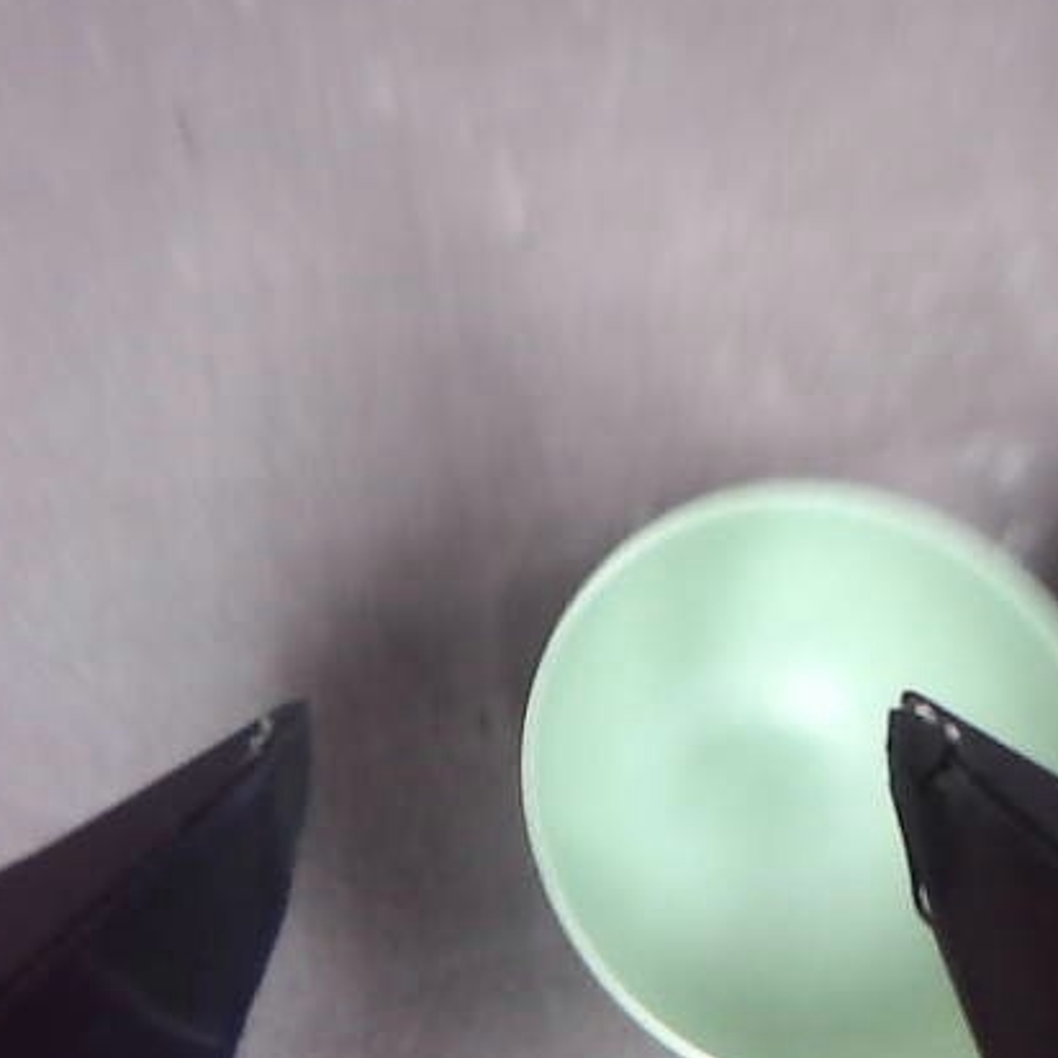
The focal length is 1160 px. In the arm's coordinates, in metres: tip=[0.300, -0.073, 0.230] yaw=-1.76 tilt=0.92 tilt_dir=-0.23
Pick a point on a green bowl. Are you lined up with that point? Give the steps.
Green bowl: pixel (815, 771)
Spot straight below the gripper: (556, 1027)
Error right in the picture ≈ 0.077 m
Error up in the picture ≈ 0.070 m
Picture right, in the arm's axes = (cos(yaw), sin(yaw)) = (cos(-1.76), sin(-1.76)) = (-0.188, -0.982)
Picture up, in the arm's axes = (-sin(yaw), cos(yaw)) = (0.982, -0.188)
Move = error right · picture right + error up · picture up = 0.077 · (-0.188, -0.982) + 0.070 · (0.982, -0.188) = (0.054, -0.089) m
Goal = tip + move = (0.300, -0.073) + (0.054, -0.089) = (0.354, -0.162) m
Length of the move = √(0.054² + (-0.089)²) = 0.104 m
Lined up (within 0.02 m)? 0.104 ≥ 0.02, so no
